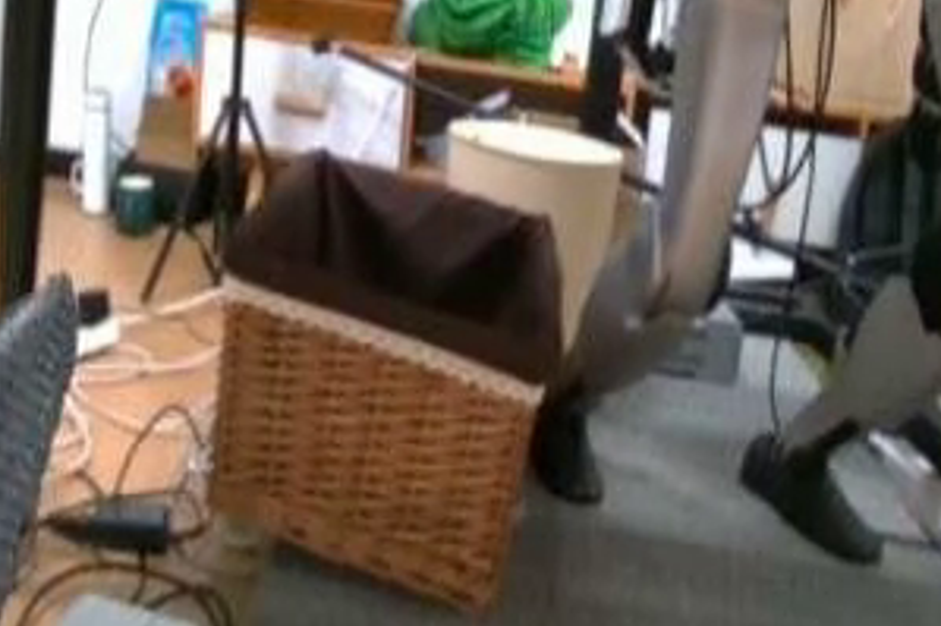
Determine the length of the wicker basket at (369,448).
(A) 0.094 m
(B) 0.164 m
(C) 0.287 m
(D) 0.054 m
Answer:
(C)
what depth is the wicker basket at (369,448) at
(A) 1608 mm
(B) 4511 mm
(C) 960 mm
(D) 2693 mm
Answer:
(C)
